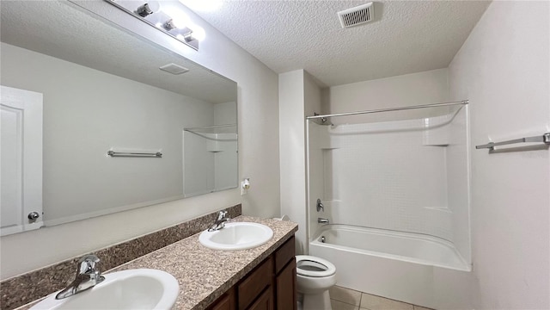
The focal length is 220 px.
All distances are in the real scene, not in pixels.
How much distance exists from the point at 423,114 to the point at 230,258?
279 cm

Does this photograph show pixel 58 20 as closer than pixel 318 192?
Yes

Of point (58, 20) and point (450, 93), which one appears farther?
point (450, 93)

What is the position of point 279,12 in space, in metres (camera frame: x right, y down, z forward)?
(0.03, -0.98, 1.49)

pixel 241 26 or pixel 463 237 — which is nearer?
pixel 241 26

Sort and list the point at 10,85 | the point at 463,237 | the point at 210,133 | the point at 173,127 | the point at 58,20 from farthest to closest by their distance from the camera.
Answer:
the point at 463,237 → the point at 210,133 → the point at 173,127 → the point at 58,20 → the point at 10,85

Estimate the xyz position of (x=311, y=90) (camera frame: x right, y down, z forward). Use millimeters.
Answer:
(465, -815, 2754)

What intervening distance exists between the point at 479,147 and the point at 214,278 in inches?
75.5

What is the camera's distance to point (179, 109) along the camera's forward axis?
1.38 m

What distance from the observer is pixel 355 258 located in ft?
7.27

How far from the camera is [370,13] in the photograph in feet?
4.89

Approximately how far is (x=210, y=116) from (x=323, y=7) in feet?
3.54

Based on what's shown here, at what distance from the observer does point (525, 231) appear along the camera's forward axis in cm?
112

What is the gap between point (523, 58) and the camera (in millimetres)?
1108

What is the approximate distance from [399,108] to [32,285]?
2.74m

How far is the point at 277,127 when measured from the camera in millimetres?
2525

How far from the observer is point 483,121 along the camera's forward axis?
161cm

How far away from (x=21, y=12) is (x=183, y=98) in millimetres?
718

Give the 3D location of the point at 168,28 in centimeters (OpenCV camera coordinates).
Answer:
(-63, -74, 128)

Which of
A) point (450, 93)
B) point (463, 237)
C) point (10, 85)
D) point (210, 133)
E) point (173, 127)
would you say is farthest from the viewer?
point (450, 93)

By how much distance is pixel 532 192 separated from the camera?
3.48ft

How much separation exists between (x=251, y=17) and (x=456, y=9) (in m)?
1.41

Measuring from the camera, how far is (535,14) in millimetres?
1009
